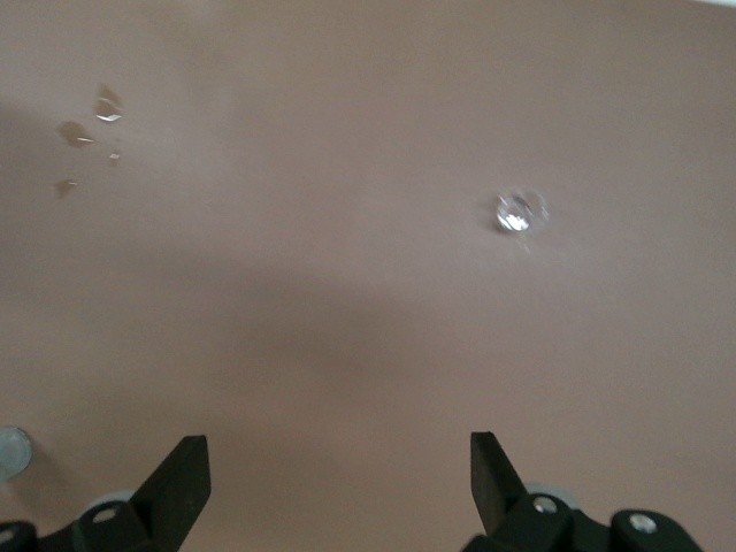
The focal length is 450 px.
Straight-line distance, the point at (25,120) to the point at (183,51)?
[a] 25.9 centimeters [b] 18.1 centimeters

[a] 25.9 centimeters

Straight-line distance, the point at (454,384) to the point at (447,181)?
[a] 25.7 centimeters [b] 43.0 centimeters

[a] 25.7 centimeters

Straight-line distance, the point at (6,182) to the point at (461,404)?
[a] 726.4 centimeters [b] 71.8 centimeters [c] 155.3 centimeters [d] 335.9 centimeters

[b] 71.8 centimeters

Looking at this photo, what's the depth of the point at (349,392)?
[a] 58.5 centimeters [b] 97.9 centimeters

[a] 58.5 centimeters

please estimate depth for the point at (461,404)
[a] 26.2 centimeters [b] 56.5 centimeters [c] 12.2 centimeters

[b] 56.5 centimeters

